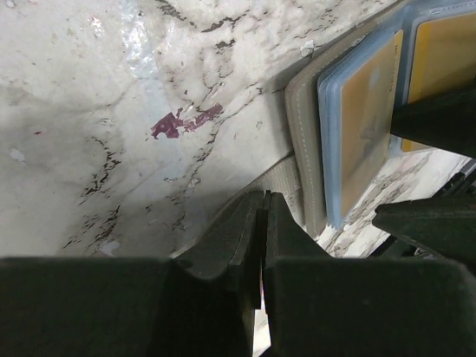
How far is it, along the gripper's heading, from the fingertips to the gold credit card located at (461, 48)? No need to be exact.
7 cm.

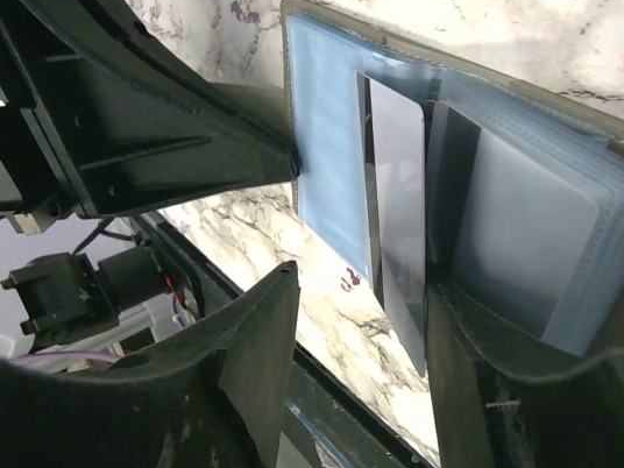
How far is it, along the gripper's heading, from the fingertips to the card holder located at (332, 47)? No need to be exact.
6 cm.

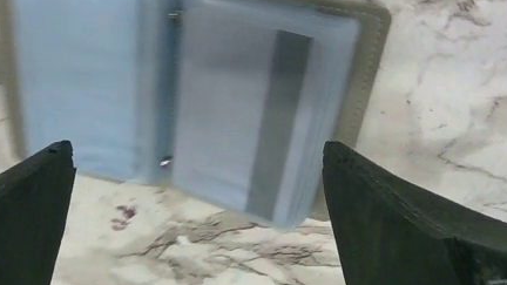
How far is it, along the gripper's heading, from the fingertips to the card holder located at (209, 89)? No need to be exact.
4 cm.

